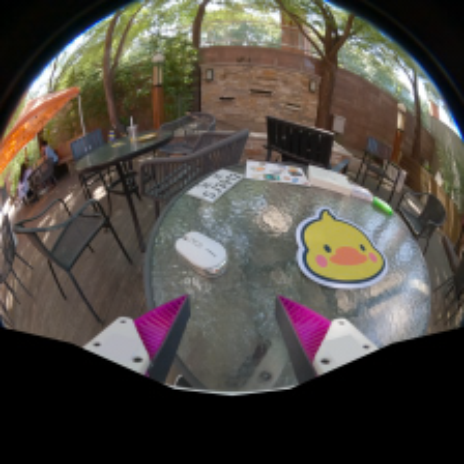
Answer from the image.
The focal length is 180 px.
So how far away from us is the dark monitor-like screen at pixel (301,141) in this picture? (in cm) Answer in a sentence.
From the viewpoint of this photo, the dark monitor-like screen at pixel (301,141) is 95.4 cm away.

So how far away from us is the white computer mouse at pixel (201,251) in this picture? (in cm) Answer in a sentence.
From the viewpoint of this photo, the white computer mouse at pixel (201,251) is 28.8 cm away.

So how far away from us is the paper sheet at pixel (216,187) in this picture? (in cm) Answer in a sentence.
From the viewpoint of this photo, the paper sheet at pixel (216,187) is 47.9 cm away.

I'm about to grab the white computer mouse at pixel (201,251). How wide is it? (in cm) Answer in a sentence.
The true width of the white computer mouse at pixel (201,251) is 5.4 cm.

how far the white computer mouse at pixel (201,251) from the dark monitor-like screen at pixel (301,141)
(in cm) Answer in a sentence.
In the real scene, the white computer mouse at pixel (201,251) and the dark monitor-like screen at pixel (301,141) are separated by 100.1 cm, point to point.

